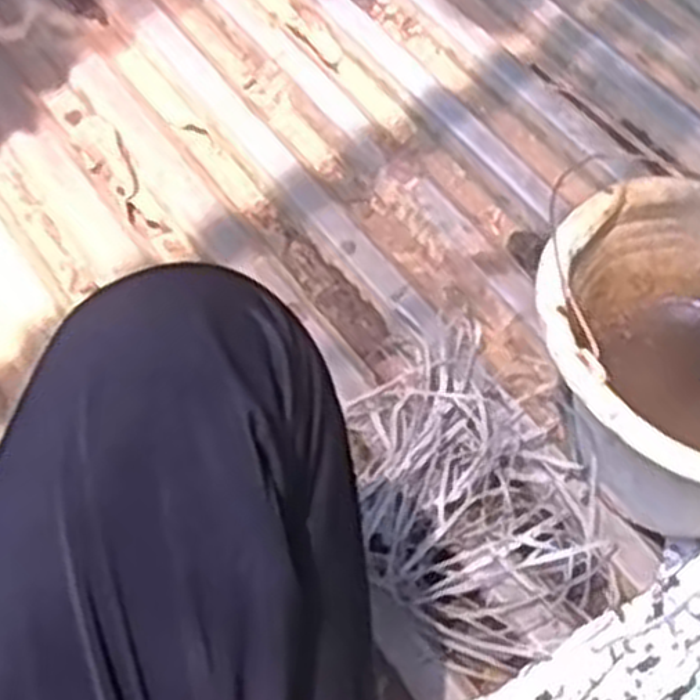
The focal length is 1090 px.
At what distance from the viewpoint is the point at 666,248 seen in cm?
78.4

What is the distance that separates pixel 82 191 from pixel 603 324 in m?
0.51

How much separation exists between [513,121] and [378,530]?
1.510ft

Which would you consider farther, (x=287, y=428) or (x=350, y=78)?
(x=350, y=78)

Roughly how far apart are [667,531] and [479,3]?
25.06 inches

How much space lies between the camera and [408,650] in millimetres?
752

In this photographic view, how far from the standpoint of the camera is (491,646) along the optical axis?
0.75m

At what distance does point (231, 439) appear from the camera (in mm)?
450

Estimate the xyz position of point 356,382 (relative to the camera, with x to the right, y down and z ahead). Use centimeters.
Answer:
(0.7, 2.5, 88.5)

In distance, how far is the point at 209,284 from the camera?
0.49m

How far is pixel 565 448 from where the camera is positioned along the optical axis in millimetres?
816

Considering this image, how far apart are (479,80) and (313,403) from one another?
63.8 centimetres

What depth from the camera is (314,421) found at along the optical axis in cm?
50.8

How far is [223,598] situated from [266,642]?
0.98 inches

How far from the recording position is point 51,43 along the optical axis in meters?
1.16

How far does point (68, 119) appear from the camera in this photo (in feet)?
3.60

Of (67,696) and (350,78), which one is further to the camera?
(350,78)

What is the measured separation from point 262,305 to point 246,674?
155 millimetres

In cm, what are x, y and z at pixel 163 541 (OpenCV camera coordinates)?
(-7.0, 7.4, 44.6)

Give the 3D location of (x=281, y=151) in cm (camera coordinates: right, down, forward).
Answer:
(-6.2, -18.7, 104.6)
